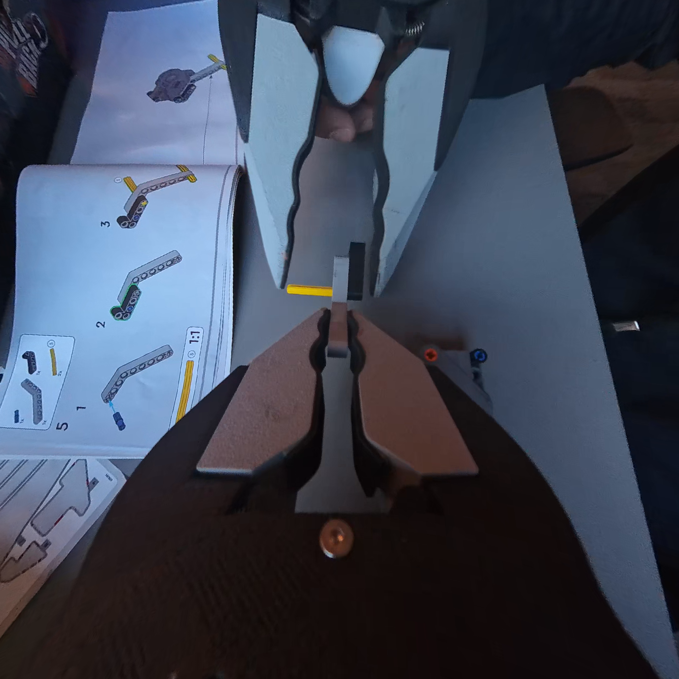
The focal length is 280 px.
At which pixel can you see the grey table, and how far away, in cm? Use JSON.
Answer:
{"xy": [477, 220], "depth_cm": 19.1}

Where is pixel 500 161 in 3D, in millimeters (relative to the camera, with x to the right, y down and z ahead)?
(116, -128, 204)

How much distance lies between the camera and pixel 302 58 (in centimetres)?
10.9

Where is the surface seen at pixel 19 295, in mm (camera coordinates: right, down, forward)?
(-195, -27, 174)

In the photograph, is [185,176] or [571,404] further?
[185,176]

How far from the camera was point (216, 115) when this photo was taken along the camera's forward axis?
22.0cm

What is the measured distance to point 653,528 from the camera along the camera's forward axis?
207mm

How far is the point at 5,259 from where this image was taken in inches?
7.19

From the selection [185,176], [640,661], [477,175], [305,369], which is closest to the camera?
[640,661]

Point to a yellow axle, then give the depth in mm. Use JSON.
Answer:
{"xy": [308, 289], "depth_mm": 148}

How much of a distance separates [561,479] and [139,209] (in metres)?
0.284

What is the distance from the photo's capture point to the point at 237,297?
0.180 metres

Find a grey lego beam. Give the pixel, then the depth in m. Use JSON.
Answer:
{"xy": [340, 279], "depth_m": 0.146}

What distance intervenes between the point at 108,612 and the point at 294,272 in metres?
0.165

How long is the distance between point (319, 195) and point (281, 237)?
0.088 metres

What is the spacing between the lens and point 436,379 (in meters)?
0.090

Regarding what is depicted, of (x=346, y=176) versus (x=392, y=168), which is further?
(x=346, y=176)

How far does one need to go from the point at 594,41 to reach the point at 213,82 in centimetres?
27.7

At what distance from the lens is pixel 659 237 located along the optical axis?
19.8 cm

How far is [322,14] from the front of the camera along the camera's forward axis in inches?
4.11
